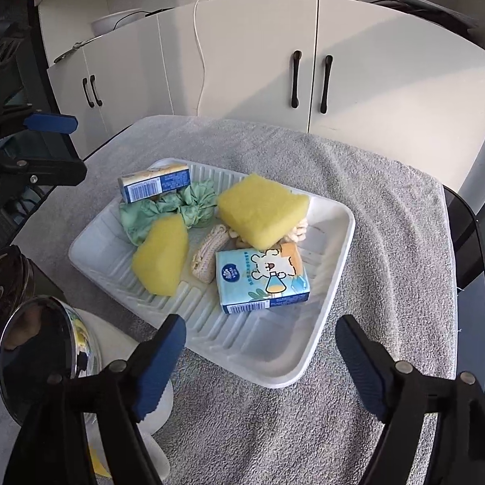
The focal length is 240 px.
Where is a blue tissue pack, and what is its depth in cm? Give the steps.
Pixel: (263, 280)
Opposite edges: (216, 284), (303, 269)
Apparent size = √((303 - 216)² + (284 - 269)²) = 88 px
True size ≈ 7.4 cm
Distance from the camera = focal length × true size / apparent size = 240 × 7.4 / 88 = 20.2 cm
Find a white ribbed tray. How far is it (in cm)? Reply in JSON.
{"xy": [335, 264], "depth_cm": 20.8}
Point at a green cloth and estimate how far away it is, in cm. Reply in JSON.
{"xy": [171, 209], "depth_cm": 23.9}
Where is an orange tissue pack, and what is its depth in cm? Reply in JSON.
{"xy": [155, 183], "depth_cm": 22.5}
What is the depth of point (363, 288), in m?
0.22
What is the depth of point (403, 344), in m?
0.19
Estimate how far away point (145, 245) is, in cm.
19.0
